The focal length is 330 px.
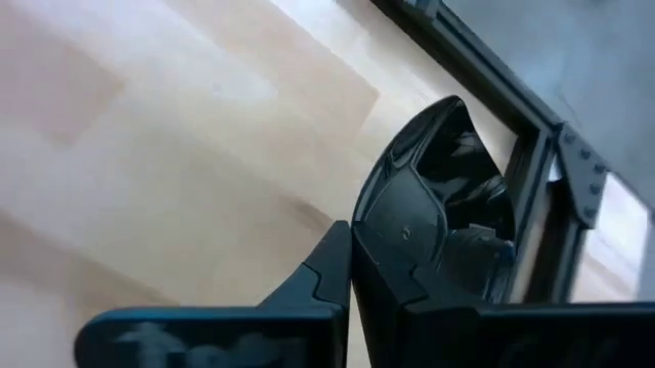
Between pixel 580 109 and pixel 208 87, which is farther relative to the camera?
pixel 580 109

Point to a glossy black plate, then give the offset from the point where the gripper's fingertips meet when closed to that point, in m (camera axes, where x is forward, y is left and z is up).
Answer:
(466,189), offset (0.028, -0.047, 0.016)

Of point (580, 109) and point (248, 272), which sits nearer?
point (248, 272)

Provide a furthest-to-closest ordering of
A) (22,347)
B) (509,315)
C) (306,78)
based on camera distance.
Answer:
(306,78), (22,347), (509,315)

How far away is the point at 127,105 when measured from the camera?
157 millimetres

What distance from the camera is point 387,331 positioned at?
70 millimetres

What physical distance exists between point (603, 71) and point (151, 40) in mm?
1883

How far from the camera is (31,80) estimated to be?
0.471 ft

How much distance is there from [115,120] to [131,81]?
21mm

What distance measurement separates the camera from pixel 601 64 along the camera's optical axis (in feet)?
4.76

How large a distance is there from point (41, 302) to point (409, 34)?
248 millimetres

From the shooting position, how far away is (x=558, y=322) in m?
0.04

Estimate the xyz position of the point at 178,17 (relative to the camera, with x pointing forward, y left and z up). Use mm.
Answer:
(172, 76, 86)

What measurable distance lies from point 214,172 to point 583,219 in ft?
0.87

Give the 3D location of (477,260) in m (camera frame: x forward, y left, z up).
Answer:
(0.135, -0.062, -0.031)

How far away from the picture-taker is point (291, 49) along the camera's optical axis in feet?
0.64

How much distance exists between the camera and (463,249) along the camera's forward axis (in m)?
0.13

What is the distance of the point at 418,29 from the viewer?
22.2 cm
